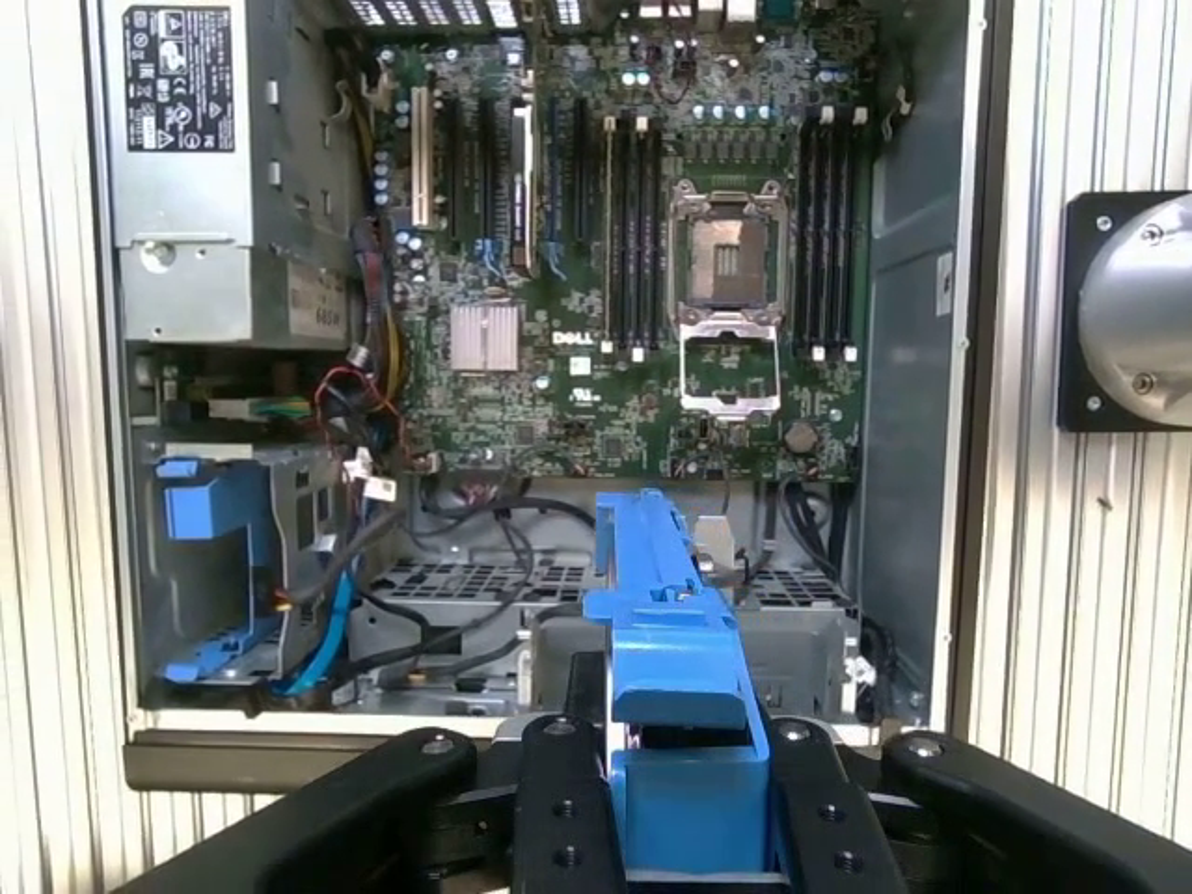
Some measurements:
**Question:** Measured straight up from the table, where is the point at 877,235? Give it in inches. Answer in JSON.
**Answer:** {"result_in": 1.1}

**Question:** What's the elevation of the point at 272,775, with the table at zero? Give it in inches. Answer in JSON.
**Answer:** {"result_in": 7.0}

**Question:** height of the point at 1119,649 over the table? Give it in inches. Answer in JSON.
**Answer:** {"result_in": 0.0}

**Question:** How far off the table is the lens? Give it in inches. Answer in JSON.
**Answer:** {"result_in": 20.5}

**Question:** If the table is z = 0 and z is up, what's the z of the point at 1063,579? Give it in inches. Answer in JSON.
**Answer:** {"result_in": 0.0}

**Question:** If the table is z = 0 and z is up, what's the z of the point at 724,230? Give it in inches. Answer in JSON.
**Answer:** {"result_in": 1.0}

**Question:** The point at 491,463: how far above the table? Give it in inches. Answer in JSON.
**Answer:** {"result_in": 0.9}

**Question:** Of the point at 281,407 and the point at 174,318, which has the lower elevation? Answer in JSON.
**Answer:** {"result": "point at 281,407"}

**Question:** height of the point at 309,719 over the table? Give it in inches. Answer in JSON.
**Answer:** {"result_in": 6.9}

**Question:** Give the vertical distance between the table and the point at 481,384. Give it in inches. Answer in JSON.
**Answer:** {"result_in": 0.9}

